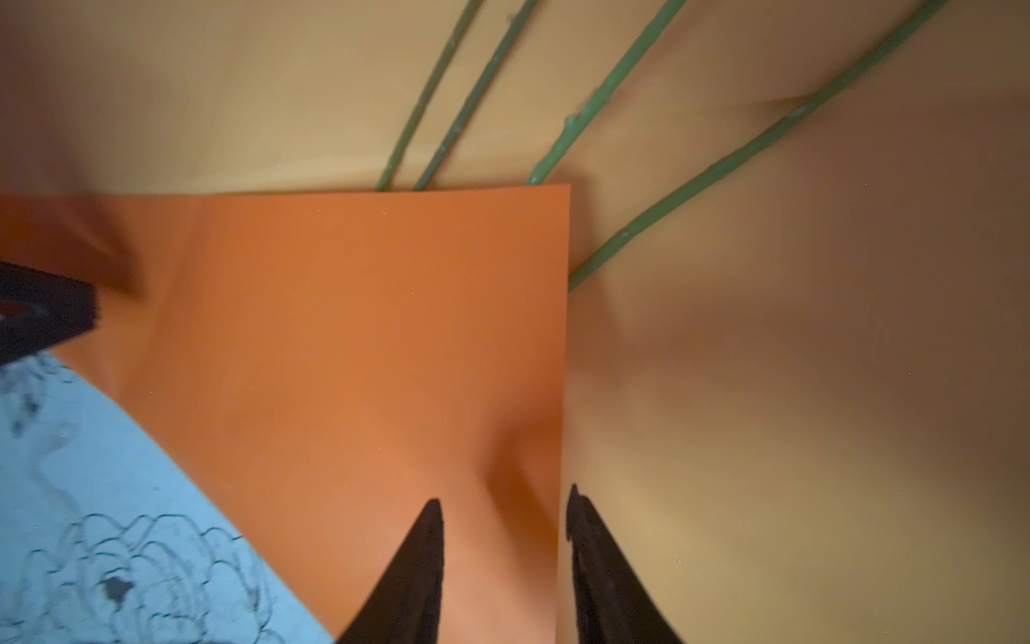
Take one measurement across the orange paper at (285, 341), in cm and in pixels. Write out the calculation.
Real size ≈ 15.8 cm
Opposite edges: (284, 195), (287, 584)
Size in pixels = √((287 − 284)² + (584 − 195)²) = 389 px
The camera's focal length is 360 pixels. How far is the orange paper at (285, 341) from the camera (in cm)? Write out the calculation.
Distance from the camera = focal length × real size / size in pixels = 360 × 15.8 / 389 = 14.6 cm
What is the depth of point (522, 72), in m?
0.137
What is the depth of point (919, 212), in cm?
13.5
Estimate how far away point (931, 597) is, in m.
0.150
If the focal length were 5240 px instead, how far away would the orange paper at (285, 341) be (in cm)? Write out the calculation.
Distance from the camera = focal length × real size / size in pixels = 5240 × 15.8 / 389 = 212.8 cm
